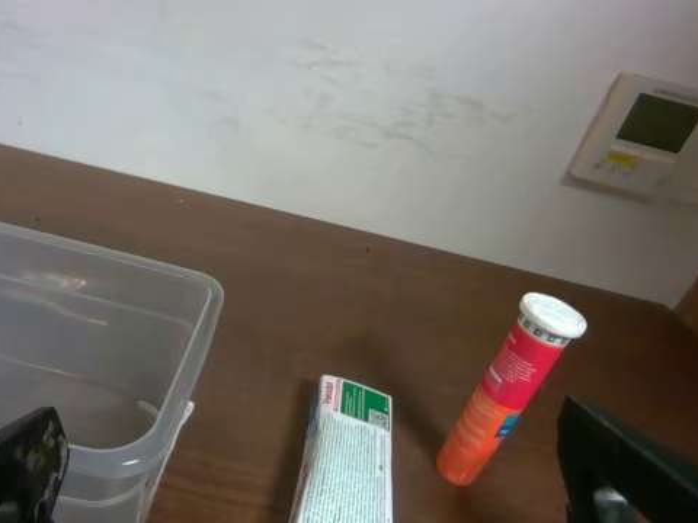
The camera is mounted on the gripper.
Q: how far sideways is the white cap from the tool tip
Answer in a sentence.
A: In the left-right direction, the white cap is displaced from the claw by 13.7 cm right.
Q: How far must I translate sideways so my jaws align with the container @ 0,320? Answer in a sentence.
A: The off-center distance of the container @ 0,320 from the gripper centerline is 18.2 cm left.
Q: After a 6 cm push forward along its pointing axis, is the end effector still shy of the white cap? (yes/no)
A: Yes
Q: What's the depth of the container @ 0,320 in this frame? Answer in a sentence.
A: Seen from the camera, the container @ 0,320 lies at a depth of 29.1 cm.
